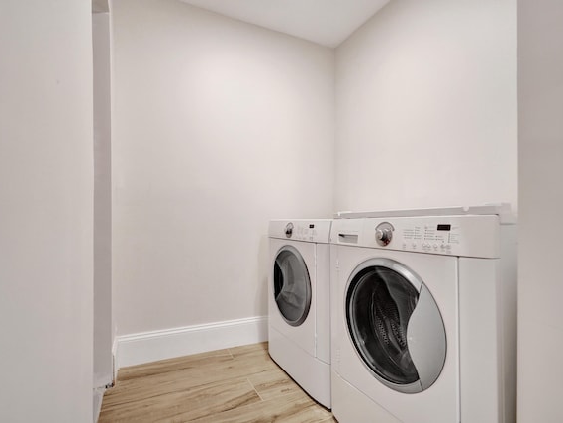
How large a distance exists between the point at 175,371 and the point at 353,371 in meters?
1.04

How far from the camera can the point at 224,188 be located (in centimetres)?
197

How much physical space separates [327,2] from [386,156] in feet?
3.66

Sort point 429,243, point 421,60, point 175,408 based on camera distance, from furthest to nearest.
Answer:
point 421,60 > point 175,408 > point 429,243

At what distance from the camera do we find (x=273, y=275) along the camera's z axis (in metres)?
1.78

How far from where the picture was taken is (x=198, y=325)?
6.07 feet

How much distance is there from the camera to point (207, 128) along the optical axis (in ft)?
6.31

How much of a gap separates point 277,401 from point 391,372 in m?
0.64

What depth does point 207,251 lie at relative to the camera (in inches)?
75.1

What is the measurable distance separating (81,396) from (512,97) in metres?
1.93

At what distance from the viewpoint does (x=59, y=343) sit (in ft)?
1.57

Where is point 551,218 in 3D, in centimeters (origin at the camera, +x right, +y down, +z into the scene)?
(60, 2, 65)

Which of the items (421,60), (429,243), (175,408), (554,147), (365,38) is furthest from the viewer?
(365,38)

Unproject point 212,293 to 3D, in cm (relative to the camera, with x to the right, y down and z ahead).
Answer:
(-48, 57, 191)

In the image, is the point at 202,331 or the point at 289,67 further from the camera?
the point at 289,67

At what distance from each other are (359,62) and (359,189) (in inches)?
38.7

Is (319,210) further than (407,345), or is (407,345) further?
(319,210)

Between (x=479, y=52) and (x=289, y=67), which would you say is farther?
(x=289, y=67)

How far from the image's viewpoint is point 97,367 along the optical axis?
137 cm

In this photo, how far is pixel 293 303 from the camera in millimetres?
1585

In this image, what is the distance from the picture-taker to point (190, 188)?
1870 millimetres

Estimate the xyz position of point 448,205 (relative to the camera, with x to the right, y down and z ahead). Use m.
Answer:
(0.93, -0.03, 1.59)

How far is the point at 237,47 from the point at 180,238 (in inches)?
56.9
